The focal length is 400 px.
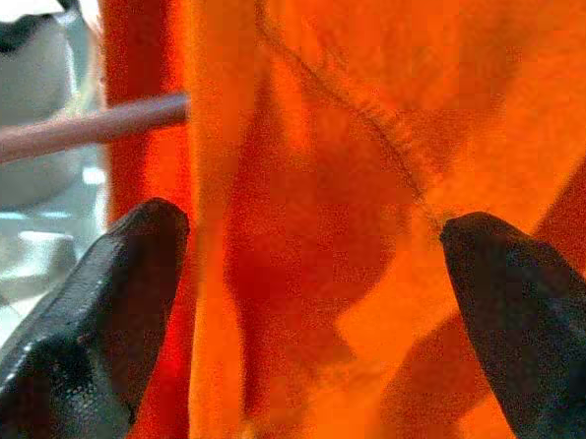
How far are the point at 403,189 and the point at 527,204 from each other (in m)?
0.036

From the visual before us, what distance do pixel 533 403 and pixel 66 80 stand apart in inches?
27.28

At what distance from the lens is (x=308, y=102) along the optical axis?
102 millimetres

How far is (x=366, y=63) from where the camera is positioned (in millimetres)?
97

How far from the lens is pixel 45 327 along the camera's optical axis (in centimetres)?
5.8

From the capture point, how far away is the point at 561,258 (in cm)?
7.4

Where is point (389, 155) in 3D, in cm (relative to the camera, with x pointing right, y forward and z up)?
(2.6, 11.0, 1.8)

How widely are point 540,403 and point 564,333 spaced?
0.047 feet

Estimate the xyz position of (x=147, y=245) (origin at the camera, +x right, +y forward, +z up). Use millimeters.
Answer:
(-28, 75, -5)

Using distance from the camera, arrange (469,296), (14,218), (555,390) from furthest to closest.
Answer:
1. (14,218)
2. (469,296)
3. (555,390)

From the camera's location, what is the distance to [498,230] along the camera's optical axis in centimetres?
8.6

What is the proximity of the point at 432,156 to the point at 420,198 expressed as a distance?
1.2 centimetres

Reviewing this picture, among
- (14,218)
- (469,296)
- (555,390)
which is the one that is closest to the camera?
(555,390)

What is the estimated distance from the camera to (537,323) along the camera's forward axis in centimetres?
6.8

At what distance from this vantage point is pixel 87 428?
6.3 cm

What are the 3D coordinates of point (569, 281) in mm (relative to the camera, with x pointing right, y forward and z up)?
(47, 69, -10)

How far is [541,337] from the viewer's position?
67 mm

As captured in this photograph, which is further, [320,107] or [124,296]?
[320,107]

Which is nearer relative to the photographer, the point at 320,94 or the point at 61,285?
the point at 61,285

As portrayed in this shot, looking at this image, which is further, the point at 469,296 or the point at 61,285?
the point at 469,296

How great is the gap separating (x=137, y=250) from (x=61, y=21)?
0.625 metres

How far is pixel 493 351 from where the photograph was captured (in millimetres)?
82
